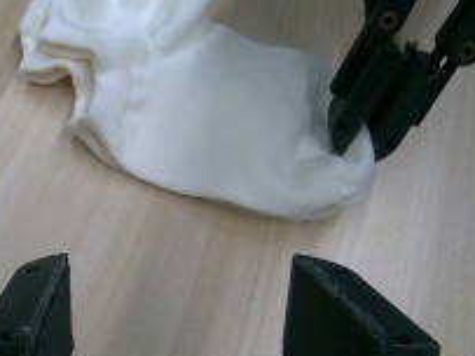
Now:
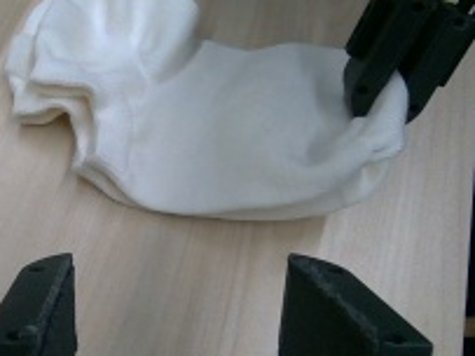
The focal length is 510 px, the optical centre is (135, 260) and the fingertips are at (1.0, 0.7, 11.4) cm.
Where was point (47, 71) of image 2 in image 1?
[56, 31]
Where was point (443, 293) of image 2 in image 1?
[465, 283]
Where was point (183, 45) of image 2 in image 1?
[193, 24]
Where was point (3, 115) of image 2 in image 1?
[15, 75]
